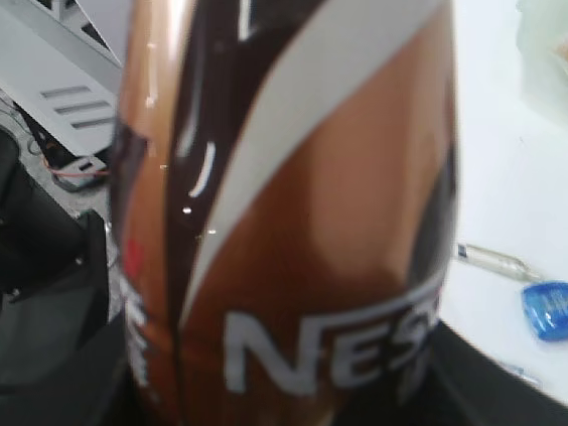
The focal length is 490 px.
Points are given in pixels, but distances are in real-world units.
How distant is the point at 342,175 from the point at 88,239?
1.740 feet

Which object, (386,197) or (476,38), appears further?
(476,38)

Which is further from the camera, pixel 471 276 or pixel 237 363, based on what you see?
pixel 471 276

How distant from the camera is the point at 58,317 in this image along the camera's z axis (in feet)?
1.625

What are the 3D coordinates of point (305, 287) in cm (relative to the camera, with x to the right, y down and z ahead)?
(0.3, 0.9, 6.1)

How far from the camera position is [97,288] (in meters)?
0.502

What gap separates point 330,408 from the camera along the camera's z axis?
7.0cm

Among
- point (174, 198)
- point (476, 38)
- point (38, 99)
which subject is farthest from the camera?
point (38, 99)

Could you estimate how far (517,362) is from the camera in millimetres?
351

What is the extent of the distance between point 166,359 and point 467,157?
447 mm

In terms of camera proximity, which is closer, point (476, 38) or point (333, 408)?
point (333, 408)

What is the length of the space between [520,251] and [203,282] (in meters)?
0.389

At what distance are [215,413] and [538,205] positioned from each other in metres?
0.410

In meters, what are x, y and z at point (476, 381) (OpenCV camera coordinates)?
(0.029, 0.025, 0.076)

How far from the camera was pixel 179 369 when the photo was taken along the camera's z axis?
2.72 inches

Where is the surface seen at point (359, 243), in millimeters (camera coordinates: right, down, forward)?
(9, 4, 61)

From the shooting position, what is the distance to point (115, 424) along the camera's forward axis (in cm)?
7.4

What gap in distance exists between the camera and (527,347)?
1.161 ft

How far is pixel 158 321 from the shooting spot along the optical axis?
68 mm

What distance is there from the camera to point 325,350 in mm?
65

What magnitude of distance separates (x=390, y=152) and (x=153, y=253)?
0.106ft

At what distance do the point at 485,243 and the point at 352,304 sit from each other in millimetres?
381

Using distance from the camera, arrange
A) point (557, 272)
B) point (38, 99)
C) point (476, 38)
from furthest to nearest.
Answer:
point (38, 99), point (476, 38), point (557, 272)
